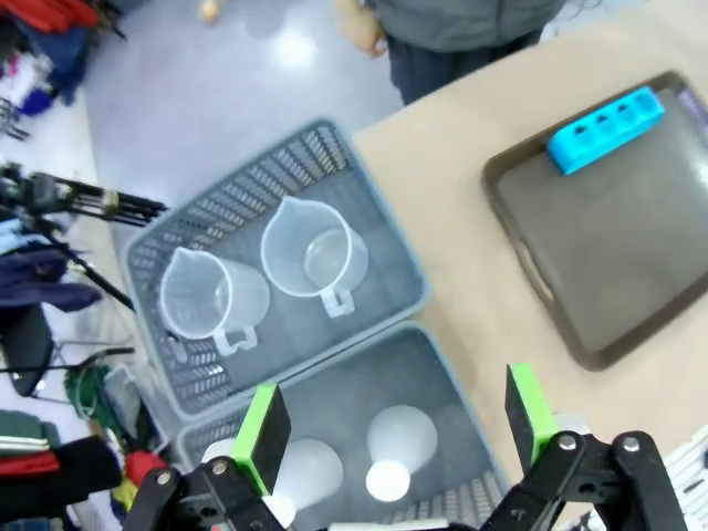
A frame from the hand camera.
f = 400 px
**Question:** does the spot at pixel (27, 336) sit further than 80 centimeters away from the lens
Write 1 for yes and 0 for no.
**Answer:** 1

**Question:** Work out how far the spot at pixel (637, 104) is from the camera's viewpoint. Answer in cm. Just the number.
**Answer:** 39

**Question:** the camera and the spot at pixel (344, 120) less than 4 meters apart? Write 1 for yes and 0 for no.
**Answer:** 1

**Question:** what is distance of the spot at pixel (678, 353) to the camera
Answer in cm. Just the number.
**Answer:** 40

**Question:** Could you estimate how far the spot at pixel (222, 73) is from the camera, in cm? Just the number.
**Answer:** 164

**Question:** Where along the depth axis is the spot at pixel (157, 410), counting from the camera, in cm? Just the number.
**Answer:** 142

